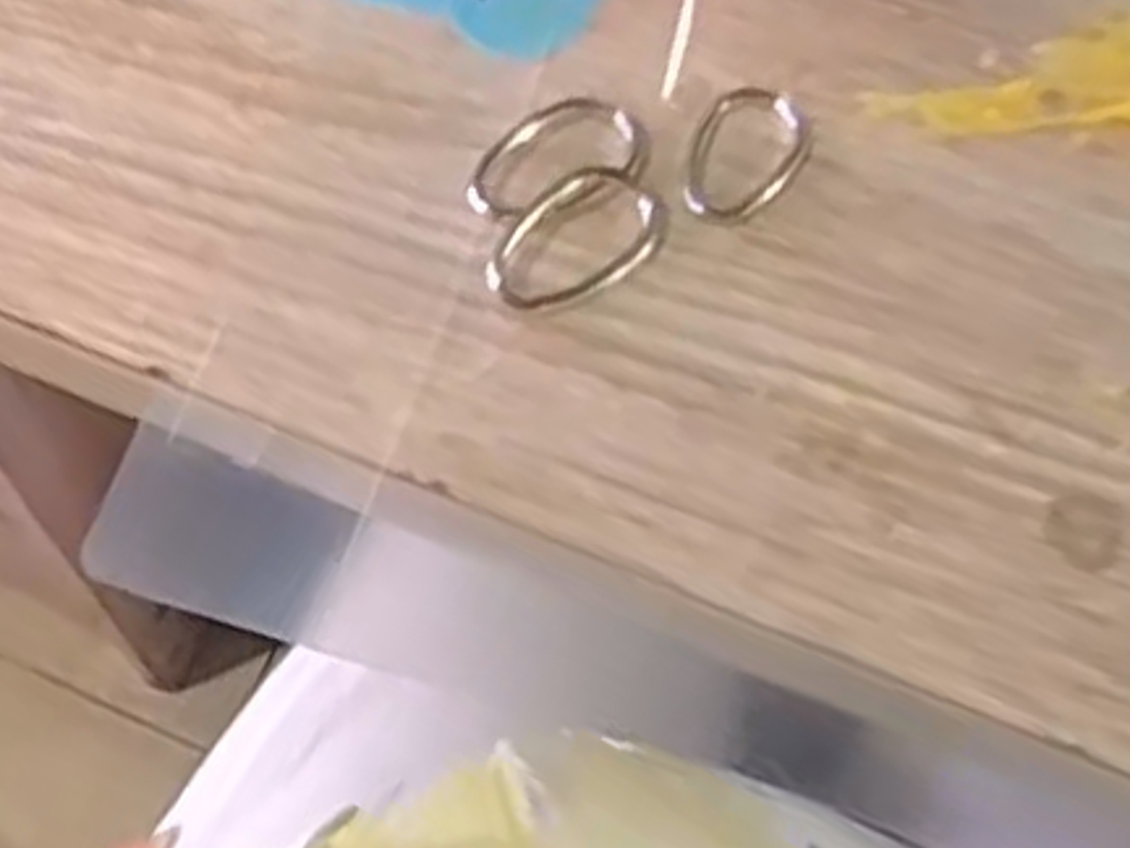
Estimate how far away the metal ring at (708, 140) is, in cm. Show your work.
Edges: (739, 86), (739, 224)
Actual size ≈ 2.5 cm
Size in the image = 224 - 86 = 138 px
Focal length ≈ 1630 px
Distance = focal length * actual size / size in the image = 1630 * 2.5 / 138 = 29.5 cm
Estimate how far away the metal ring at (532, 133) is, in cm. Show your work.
Edges: (465, 193), (646, 130)
Actual size ≈ 3.4 cm
Size in the image = sqrt((646 - 465)^2 + (193 - 130)^2) = 192 px
Distance = focal length * actual size / size in the image = 1630 * 3.4 / 192 = 28.9 cm
